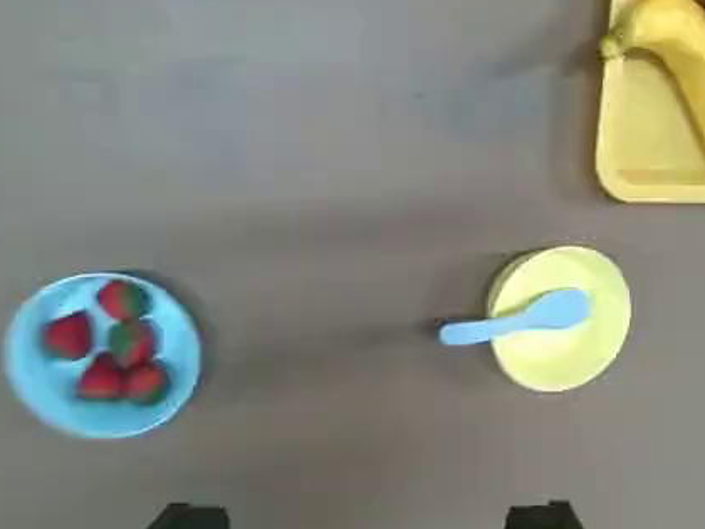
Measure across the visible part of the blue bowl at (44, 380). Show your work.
Real span: about 12.6 cm
Opposite edges: (4, 356), (200, 356)
Span in pixels = 200 - 4 = 196 px
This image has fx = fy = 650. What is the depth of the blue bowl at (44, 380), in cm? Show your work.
Depth = focal length * real span / span in pixels = 650 * 12.6 / 196 = 41.8 cm
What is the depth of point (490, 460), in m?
0.587
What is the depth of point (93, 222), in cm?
45.9
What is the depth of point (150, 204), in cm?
46.5
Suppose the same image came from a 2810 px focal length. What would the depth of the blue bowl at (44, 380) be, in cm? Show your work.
Depth = focal length * real span / span in pixels = 2810 * 12.6 / 196 = 180.6 cm
